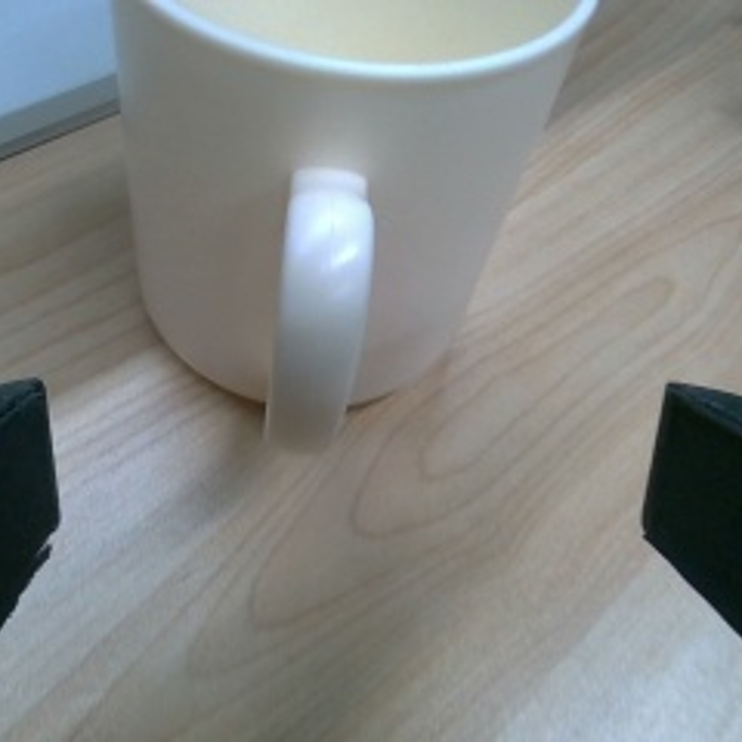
Input: Can I get the width of the handle in cm? Answer in JSON.
Output: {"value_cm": 1.2}
Input: Give me the range from the camera to the handle. Measure in cm. Answer in JSON.
Output: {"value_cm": 8.8}
Input: Compute the real length of the handle. Measure in cm. Answer in JSON.
Output: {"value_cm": 4.2}
Input: What's the 3D distance the handle located at [316, 304] to the mug located at [338, 171] in cm? Answer in JSON.
Output: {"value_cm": 2.4}
